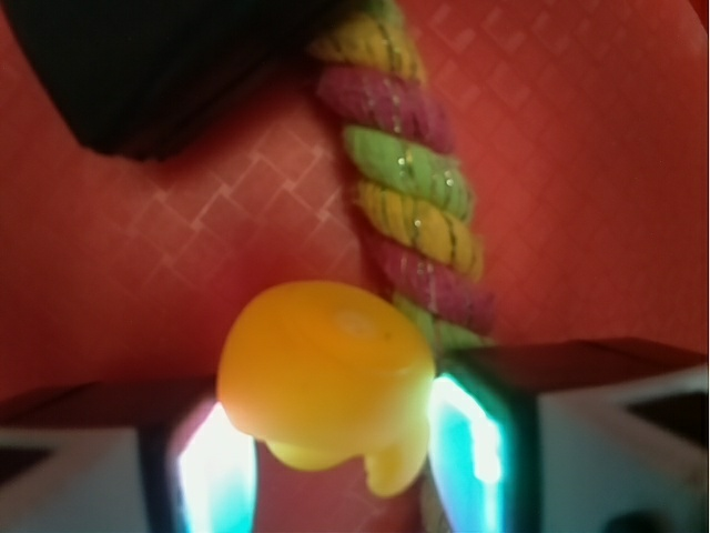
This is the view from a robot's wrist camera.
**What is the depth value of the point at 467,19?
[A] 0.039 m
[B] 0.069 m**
[B]

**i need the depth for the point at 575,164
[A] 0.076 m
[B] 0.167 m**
[A]

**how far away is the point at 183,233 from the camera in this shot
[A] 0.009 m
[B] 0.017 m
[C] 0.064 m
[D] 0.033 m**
[C]

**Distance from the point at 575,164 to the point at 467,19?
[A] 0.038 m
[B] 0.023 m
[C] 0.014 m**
[A]

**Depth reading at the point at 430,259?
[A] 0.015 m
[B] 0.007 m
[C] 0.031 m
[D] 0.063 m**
[D]

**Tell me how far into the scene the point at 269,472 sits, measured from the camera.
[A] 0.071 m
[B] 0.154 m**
[A]

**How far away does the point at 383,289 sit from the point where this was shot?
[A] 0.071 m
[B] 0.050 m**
[A]

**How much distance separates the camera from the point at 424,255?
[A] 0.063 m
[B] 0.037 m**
[A]

